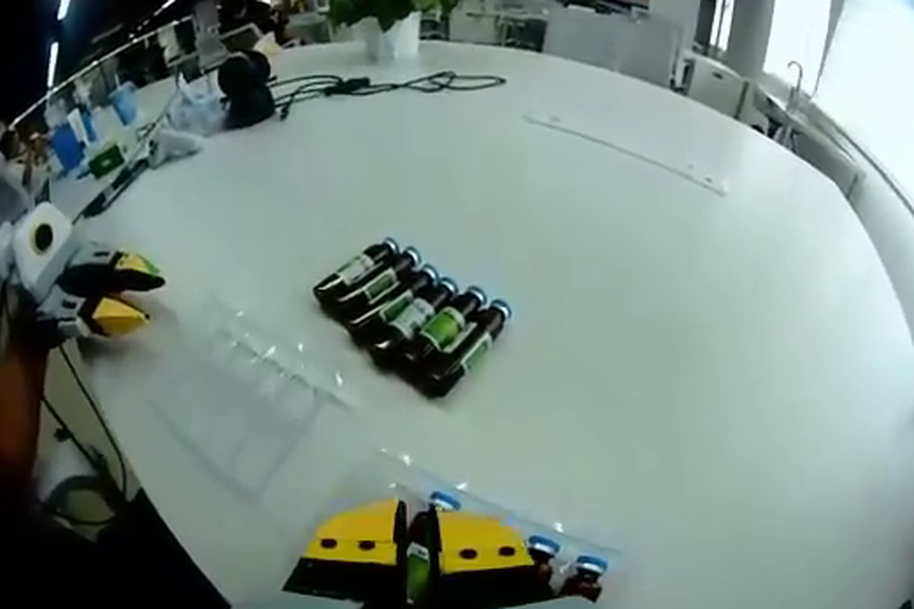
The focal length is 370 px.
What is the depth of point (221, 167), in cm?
41.6
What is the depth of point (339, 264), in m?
0.272
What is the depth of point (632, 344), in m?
0.215
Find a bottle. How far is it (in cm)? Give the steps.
Location: (471, 346)
Endpoints: (425, 392), (508, 306)
Size in pixels = √((508 - 425)² + (392 - 306)²) = 120 px
Real size ≈ 7.1 cm
Distance = focal length · real size / size in pixels = 370 · 7.1 / 120 = 21.9 cm
